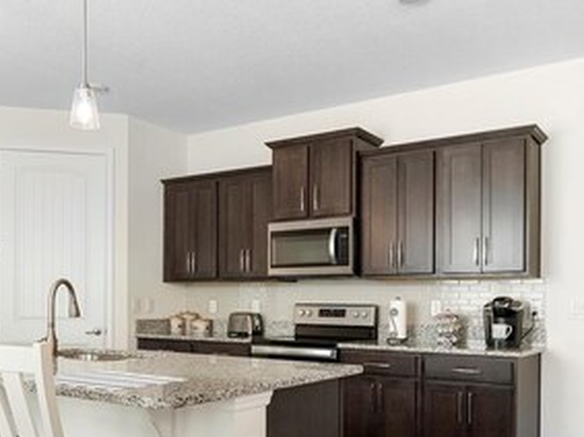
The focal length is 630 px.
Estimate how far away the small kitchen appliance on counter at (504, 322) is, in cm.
404.3
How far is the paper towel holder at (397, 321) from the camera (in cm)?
443.0
